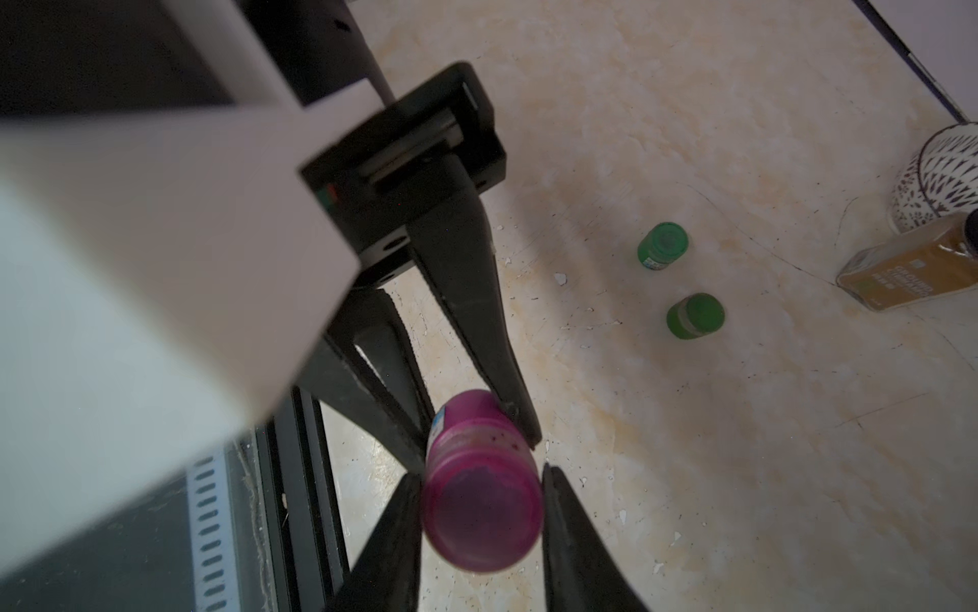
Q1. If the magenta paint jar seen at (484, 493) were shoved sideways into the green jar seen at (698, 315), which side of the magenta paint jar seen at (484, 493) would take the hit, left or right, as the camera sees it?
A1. right

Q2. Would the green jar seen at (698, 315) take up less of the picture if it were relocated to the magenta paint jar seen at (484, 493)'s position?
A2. no

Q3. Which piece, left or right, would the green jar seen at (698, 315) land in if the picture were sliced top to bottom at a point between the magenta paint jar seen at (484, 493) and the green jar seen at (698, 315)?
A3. right

